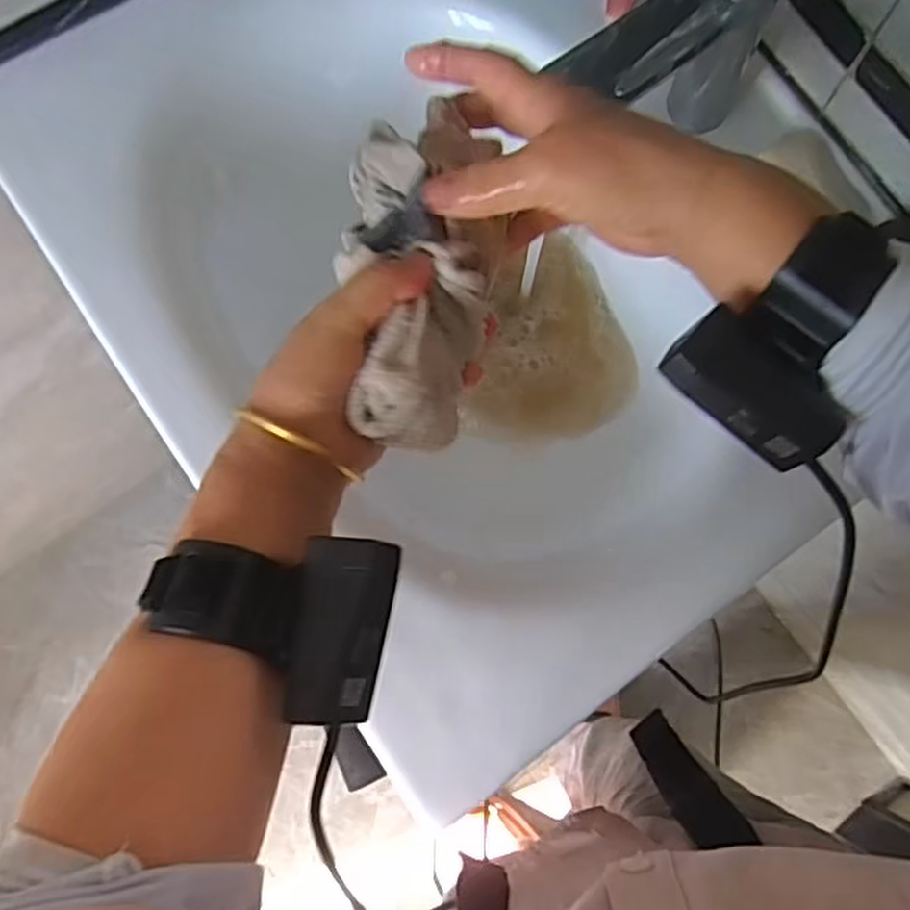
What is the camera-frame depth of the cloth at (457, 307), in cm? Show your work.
Opposite edges: (444, 98), (386, 447)
Physical size parallel to the image plane ≈ 16.3 cm
Size in pixels = sqrt((444 - 386)^2 + (447 - 98)^2) = 354 px
Focal length ≈ 750 px
Depth = focal length * physical size / size in pixels = 750 * 16.3 / 354 = 34.5 cm
